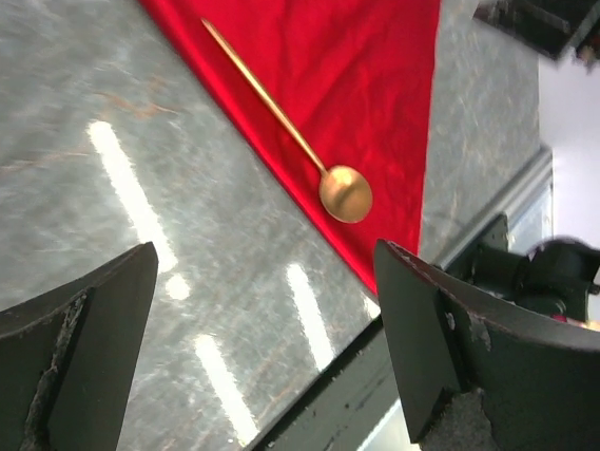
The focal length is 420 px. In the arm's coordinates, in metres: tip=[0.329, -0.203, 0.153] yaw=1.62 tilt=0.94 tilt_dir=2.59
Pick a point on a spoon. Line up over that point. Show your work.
Spoon: pixel (345, 194)
Spot straight below the gripper: (127, 202)
Gap right in the picture ≈ 0.188 m
Gap up in the picture ≈ -0.011 m
Picture right, in the arm's axes = (cos(yaw), sin(yaw)) = (cos(1.62), sin(1.62)) = (-0.049, 0.999)
Picture up, in the arm's axes = (-sin(yaw), cos(yaw)) = (-0.999, -0.049)
Move = gap right × picture right + gap up × picture up = 0.188 × (-0.049, 0.999) + (-0.011) × (-0.999, -0.049) = (0.002, 0.188) m
New position = tip + move = (0.329, -0.203) + (0.002, 0.188) = (0.331, -0.015) m
Distance to move = √(0.002² + 0.188²) = 0.188 m
Already lined up (within 0.02 m)? 0.188 ≥ 0.02, so no
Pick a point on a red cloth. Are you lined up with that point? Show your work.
Red cloth: pixel (331, 23)
Spot straight below the gripper: (127, 202)
Gap right in the picture ≈ 0.177 m
Gap up in the picture ≈ 0.133 m
Picture right, in the arm's axes = (cos(yaw), sin(yaw)) = (cos(1.62), sin(1.62)) = (-0.049, 0.999)
Picture up, in the arm's axes = (-sin(yaw), cos(yaw)) = (-0.999, -0.049)
Move = gap right × picture right + gap up × picture up = 0.177 × (-0.049, 0.999) + 0.133 × (-0.999, -0.049) = (-0.142, 0.170) m
New position = tip + move = (0.329, -0.203) + (-0.142, 0.170) = (0.187, -0.033) m
Distance to move = √((-0.142)² + 0.170²) = 0.222 m
Lined up (within 0.02 m)? 0.222 ≥ 0.02, so no
